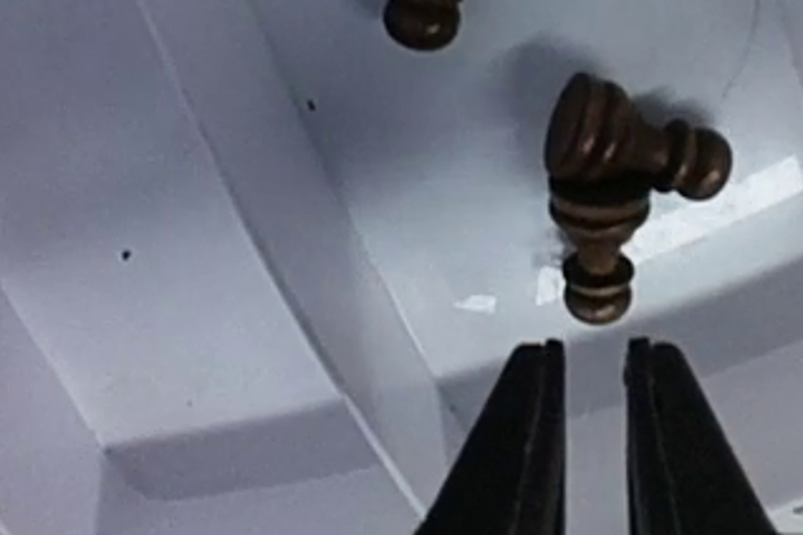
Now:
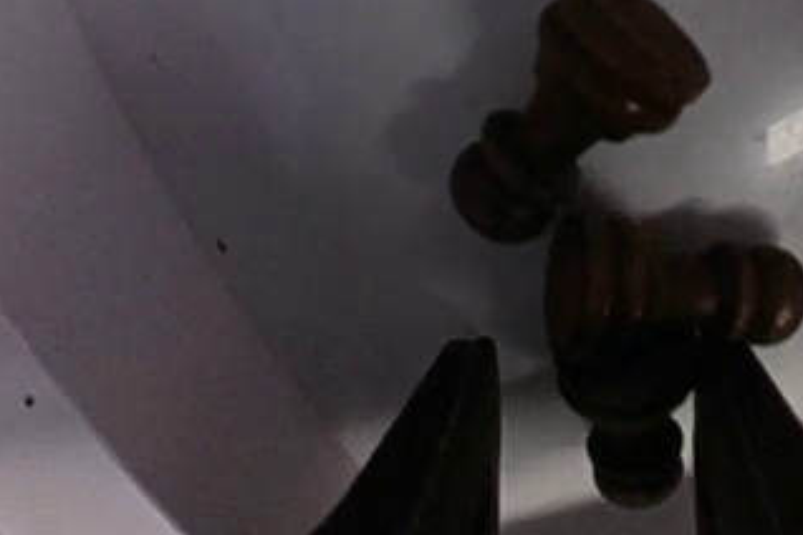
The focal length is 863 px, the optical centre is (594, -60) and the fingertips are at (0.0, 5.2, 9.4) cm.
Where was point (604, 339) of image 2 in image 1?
[585, 165]
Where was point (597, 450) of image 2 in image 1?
[570, 270]
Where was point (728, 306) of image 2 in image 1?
[675, 161]
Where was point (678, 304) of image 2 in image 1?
[640, 153]
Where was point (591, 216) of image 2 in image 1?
[594, 77]
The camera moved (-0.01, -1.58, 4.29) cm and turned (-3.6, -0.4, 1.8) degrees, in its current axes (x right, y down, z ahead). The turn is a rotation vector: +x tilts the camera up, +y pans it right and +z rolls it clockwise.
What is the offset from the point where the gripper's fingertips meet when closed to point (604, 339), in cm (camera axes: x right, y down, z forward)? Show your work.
Match in image 1: (585, 165)
Lens distortion: too large to triangulate
Depth by eye: about 8.4 cm
Right of the camera: about 0.1 cm
Down from the camera: about 4.2 cm
Offset = (right, down, depth) - fingertips = (0.1, 4.2, 8.4) - (0.0, 5.2, 9.4) = (0.1, -1.0, -1.0) cm
Between the fingers? maybe
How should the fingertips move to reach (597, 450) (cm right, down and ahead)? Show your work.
Match in image 1: (570, 270)
Lens distortion: too large to triangulate
Depth by eye: about 9.1 cm
Right of the camera: about 0.0 cm
Down from the camera: about 6.1 cm
Offset = (right, down, depth) - fingertips = (0.0, 6.1, 9.1) - (0.0, 5.2, 9.4) = (0.0, 0.9, -0.3) cm
Between the fingers? yes
